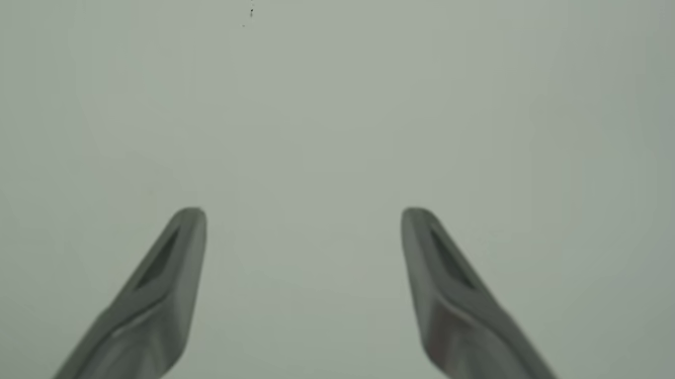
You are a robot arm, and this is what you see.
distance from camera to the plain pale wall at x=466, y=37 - 54.9 cm
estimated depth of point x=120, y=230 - 63.4 cm
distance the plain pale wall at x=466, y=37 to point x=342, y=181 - 20.8 cm
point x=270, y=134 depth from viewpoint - 59.7 cm
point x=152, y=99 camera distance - 63.0 cm
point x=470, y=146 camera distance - 55.0 cm
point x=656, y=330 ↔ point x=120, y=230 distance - 62.6 cm
